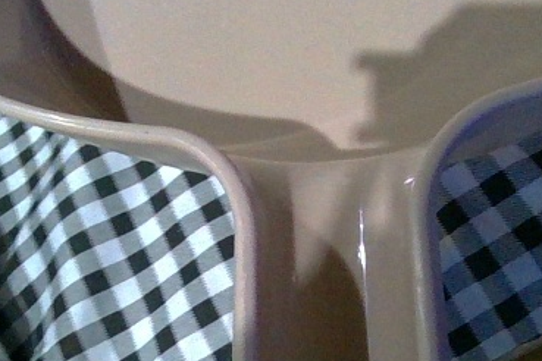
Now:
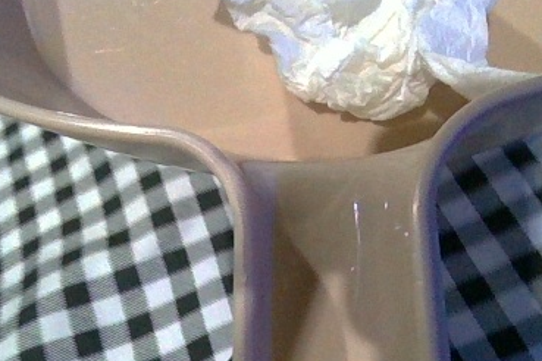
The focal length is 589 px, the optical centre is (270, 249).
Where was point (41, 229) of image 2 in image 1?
hidden
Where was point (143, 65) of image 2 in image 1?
out of view
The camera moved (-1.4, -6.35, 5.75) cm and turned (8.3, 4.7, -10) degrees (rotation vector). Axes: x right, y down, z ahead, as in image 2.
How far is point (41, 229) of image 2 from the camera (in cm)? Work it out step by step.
In image 1: hidden, so can't triangulate
Depth ≈ 26.1 cm
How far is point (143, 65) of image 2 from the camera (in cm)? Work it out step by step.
In image 1: out of view, so can't triangulate
Depth ≈ 17.1 cm
